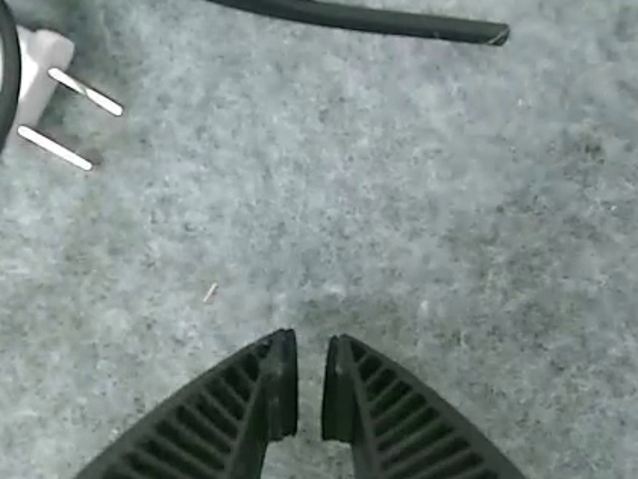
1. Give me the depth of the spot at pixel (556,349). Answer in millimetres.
141 mm
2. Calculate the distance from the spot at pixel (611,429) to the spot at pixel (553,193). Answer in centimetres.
5.1 cm
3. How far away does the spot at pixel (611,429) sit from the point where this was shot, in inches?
5.5 in
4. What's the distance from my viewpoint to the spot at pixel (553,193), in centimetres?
14.4 cm
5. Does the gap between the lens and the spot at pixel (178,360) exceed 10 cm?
Yes
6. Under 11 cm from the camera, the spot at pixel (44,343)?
No
